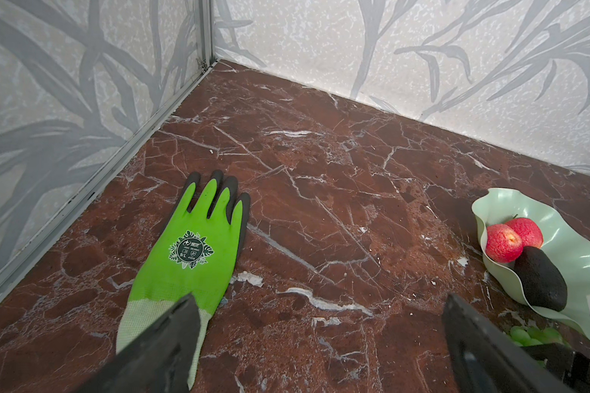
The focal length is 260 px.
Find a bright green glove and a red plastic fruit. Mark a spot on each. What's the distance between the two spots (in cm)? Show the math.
Bright green glove: pixel (191, 259), depth ~ 29.9 cm
Red plastic fruit: pixel (524, 226), depth ~ 43.2 cm
Offset in the image plane ~ 49.8 cm
Depth offset = 43.2 - 29.9 = 13.3 cm
Total distance = sqrt(offset in the image plane**2 + depth offset**2) = sqrt(49.8**2 + 13.3**2) = 51.5 cm
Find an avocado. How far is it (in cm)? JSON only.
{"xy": [542, 281], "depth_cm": 36.9}
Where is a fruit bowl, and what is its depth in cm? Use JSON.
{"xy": [575, 256], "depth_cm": 43.2}
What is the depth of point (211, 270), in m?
0.298
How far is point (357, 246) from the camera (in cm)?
38.8
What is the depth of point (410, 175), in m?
0.526
